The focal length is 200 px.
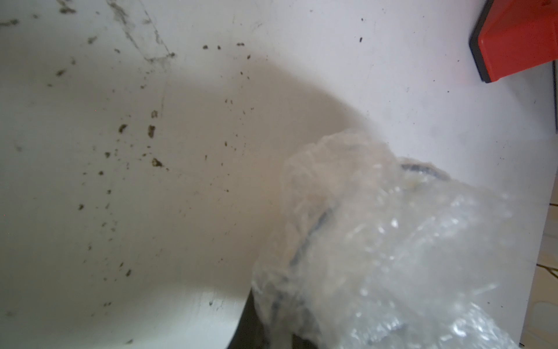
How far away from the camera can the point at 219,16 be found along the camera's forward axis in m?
0.094

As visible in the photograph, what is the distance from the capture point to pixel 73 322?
0.081 meters

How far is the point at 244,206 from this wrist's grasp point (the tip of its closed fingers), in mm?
40

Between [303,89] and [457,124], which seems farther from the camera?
[457,124]

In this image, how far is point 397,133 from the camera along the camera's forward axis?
0.529ft

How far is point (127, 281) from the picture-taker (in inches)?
3.47

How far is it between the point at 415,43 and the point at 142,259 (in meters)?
0.236

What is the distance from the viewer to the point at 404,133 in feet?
0.544

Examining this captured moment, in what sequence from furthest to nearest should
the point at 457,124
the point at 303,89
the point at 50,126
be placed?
the point at 457,124
the point at 303,89
the point at 50,126

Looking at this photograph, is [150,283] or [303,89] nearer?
[150,283]

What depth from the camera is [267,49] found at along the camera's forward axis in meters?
0.106

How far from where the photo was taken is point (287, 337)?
0.063 meters

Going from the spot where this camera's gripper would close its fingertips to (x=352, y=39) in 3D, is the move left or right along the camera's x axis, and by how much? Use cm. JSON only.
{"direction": "right", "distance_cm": 5.0}

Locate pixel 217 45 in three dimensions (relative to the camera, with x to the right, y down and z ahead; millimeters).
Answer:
(-29, -58, 95)

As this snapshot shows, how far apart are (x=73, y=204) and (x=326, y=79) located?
139 mm

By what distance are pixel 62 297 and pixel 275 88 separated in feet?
0.427

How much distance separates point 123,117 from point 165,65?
0.091ft

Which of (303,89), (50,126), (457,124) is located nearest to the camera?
(50,126)

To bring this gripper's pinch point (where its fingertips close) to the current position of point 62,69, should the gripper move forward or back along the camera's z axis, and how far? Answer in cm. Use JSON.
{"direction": "back", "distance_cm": 2.2}

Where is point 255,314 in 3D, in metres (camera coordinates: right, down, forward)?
(-0.008, 0.046, 0.068)

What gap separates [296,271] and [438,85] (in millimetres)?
210

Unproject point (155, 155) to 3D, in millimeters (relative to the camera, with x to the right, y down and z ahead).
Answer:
(-55, -8, 88)

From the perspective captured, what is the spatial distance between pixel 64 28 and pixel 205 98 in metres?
0.052

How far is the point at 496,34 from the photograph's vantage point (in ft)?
0.619

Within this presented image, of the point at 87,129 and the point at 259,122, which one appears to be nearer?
the point at 87,129

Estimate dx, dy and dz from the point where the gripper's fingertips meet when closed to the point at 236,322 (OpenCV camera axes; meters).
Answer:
(-0.024, 0.032, 0.020)

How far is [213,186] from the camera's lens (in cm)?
10.0
